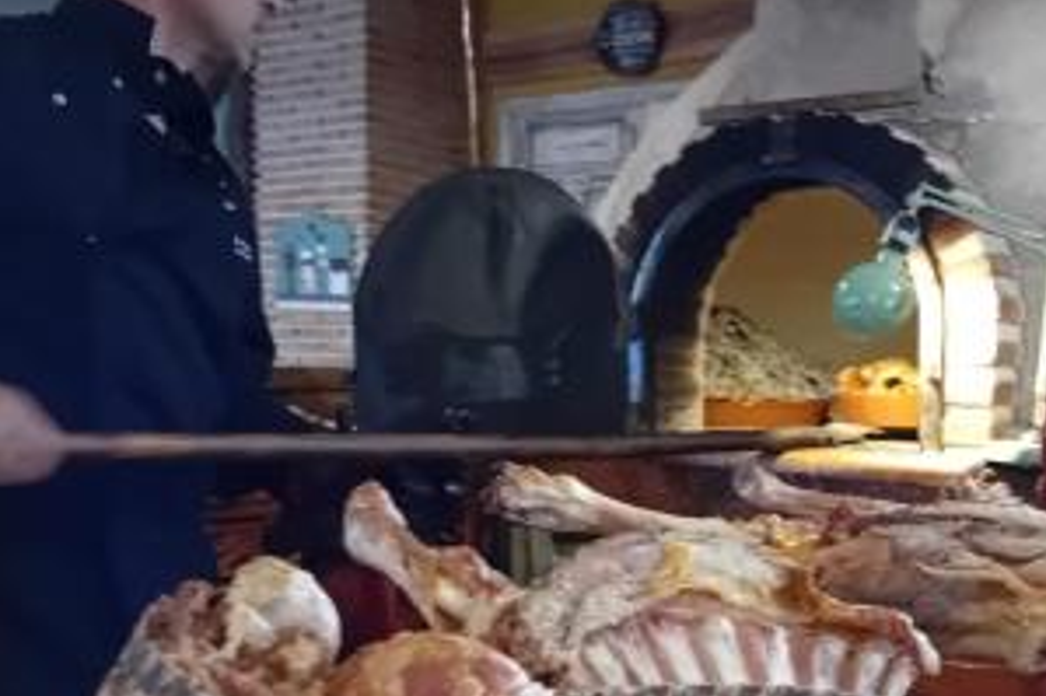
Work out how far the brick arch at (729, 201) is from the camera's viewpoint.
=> Close to 343.9 centimetres.
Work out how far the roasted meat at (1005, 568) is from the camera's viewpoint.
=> Close to 116.7 centimetres.
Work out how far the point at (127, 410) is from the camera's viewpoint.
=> Close to 172.7 centimetres.
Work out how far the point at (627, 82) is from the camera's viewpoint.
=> Close to 483.3 centimetres.
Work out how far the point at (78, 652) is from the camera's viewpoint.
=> Close to 169.9 centimetres.
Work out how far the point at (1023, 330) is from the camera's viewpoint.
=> Close to 312.5 centimetres.
